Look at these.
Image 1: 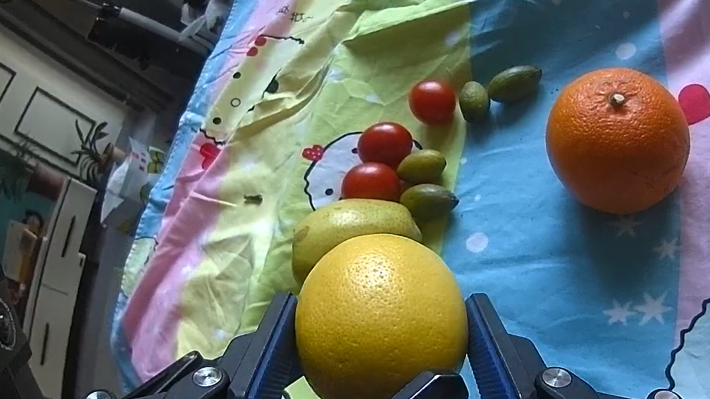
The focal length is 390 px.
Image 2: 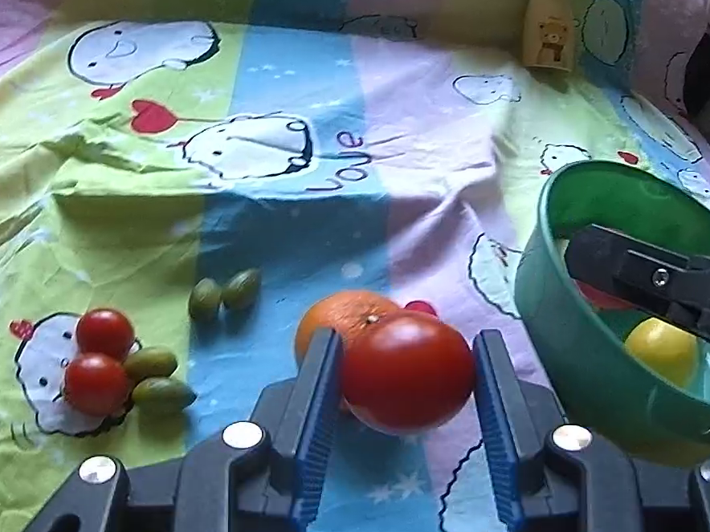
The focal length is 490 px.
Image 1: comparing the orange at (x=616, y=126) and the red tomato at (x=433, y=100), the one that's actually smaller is the red tomato.
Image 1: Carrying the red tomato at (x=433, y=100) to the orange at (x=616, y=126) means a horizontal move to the right in the frame.
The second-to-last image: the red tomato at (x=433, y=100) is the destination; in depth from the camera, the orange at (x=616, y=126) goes farther
